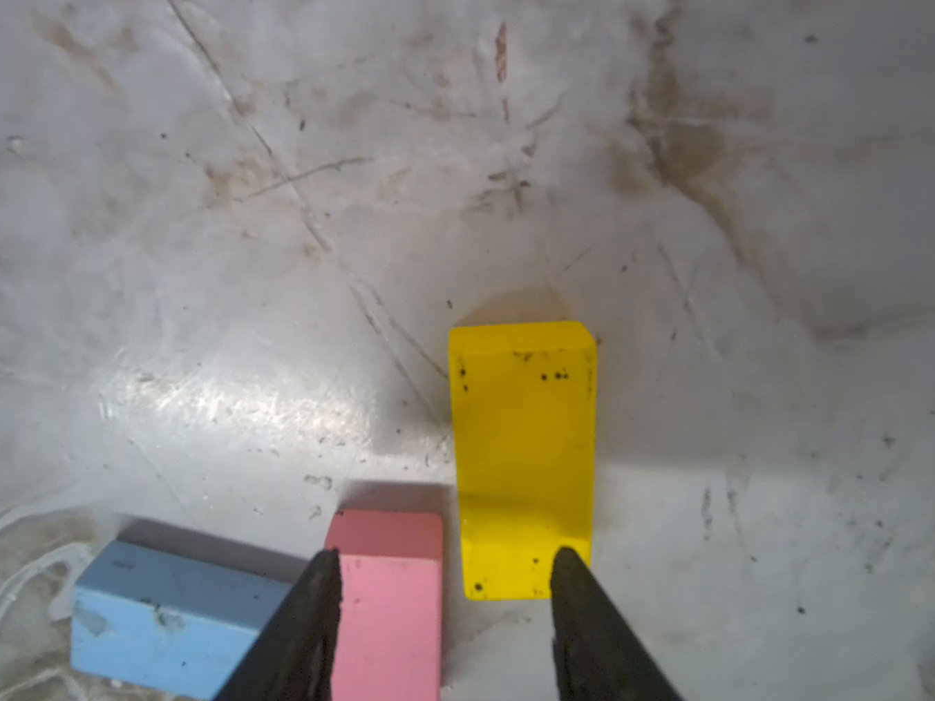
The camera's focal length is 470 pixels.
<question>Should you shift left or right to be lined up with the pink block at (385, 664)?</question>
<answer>left</answer>
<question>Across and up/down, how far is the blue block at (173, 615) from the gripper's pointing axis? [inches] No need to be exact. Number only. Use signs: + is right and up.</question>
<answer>[-3, -1]</answer>
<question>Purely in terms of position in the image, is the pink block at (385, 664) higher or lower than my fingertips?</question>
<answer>lower</answer>
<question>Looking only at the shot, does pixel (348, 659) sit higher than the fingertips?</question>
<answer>no</answer>
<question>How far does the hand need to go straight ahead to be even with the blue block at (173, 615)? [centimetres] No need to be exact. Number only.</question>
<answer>1</answer>
